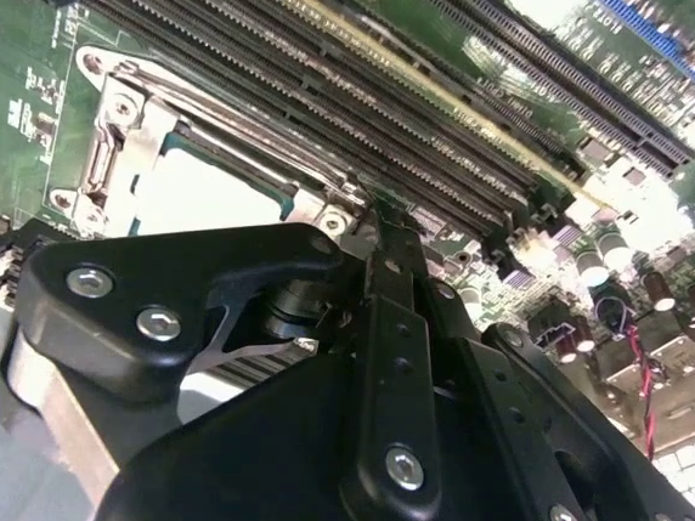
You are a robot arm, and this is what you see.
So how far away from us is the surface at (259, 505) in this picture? It's roughly 2 in from the lens.
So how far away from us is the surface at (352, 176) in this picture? It's roughly 6 in from the lens.
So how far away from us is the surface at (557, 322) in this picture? It's roughly 6 in from the lens.
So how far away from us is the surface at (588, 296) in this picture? It's roughly 7 in from the lens.
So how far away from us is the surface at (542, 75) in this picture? It's roughly 4 in from the lens.
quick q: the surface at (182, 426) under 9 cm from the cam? yes
